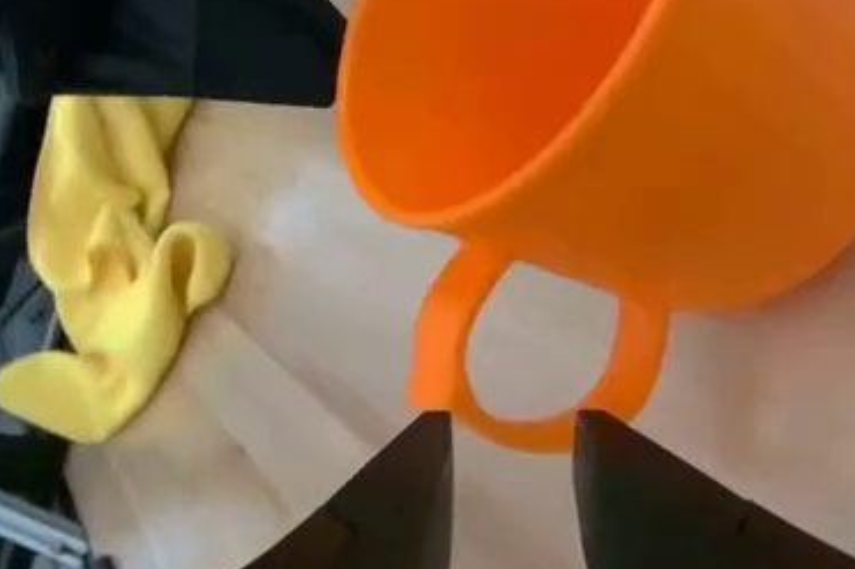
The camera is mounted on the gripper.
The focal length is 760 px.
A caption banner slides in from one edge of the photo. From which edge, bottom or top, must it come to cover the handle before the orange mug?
bottom
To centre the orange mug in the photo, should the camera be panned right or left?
right
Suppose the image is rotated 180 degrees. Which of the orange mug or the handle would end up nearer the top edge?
the handle
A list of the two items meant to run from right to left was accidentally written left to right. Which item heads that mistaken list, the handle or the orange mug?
the handle
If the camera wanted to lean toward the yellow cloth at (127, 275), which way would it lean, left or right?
left
